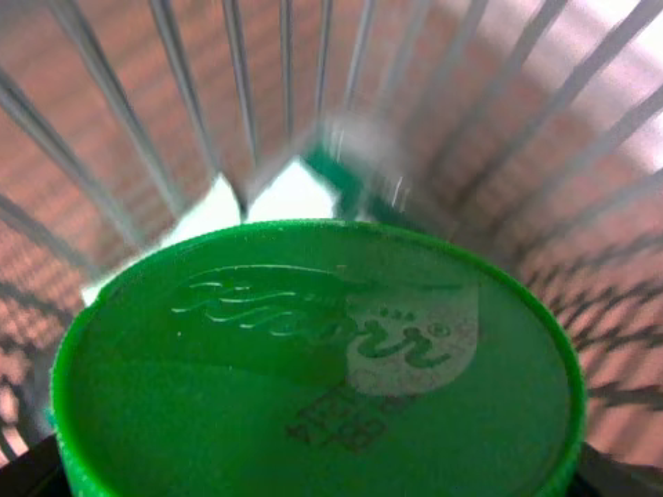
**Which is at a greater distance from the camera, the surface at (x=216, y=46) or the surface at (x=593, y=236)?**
the surface at (x=593, y=236)

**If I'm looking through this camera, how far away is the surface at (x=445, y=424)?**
6.3 cm

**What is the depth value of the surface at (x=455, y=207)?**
38.6 cm

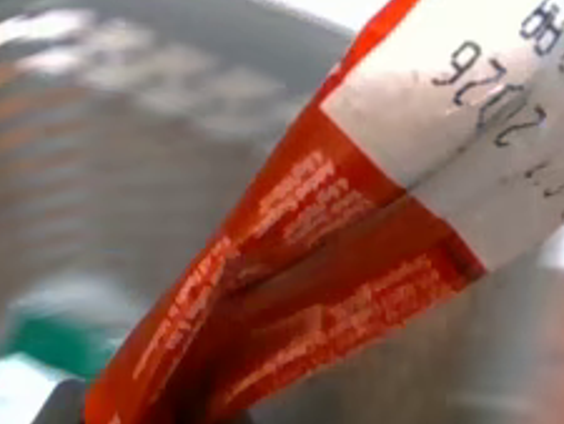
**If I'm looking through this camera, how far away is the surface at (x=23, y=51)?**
43.6 cm

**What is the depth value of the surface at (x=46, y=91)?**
46.6 cm

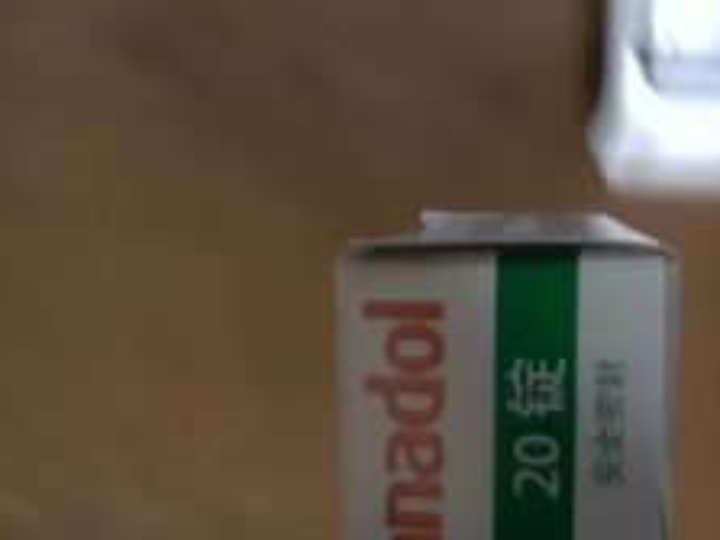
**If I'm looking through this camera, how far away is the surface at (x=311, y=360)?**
53.3 cm

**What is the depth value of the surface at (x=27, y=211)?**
55.0 cm

